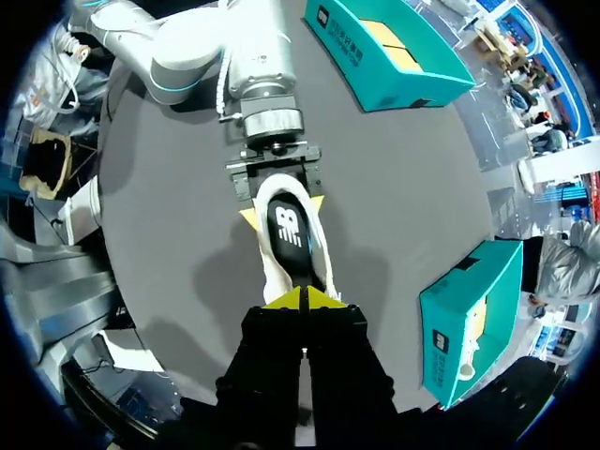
Estimate depth: pixel (449, 153). Report lengths in centimeters. -> approximately 38.6 centimetres
i need the depth for the insole at (289, 226)
Report lengths in centimeters. -> approximately 28.1 centimetres
Need depth of pixel (370, 271) from the camera. Report lengths in centimeters. -> approximately 34.0 centimetres
the depth at pixel (431, 320), in centimeters? -> approximately 31.5 centimetres
